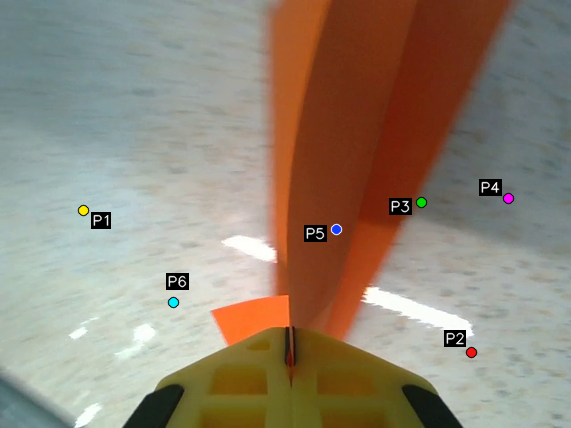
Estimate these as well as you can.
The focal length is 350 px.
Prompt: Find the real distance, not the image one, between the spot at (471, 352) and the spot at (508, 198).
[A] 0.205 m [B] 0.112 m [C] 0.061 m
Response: [C] 0.061 m

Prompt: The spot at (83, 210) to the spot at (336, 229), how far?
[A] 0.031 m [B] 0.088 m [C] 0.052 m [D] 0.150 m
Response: [D] 0.150 m

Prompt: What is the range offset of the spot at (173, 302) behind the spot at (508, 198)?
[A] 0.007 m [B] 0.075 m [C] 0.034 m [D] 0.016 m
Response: [B] 0.075 m

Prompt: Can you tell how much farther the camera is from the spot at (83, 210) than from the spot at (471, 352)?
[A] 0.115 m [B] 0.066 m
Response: [B] 0.066 m

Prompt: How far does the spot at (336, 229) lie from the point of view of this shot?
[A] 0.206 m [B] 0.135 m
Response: [B] 0.135 m

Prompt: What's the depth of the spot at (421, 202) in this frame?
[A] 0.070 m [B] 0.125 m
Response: [B] 0.125 m

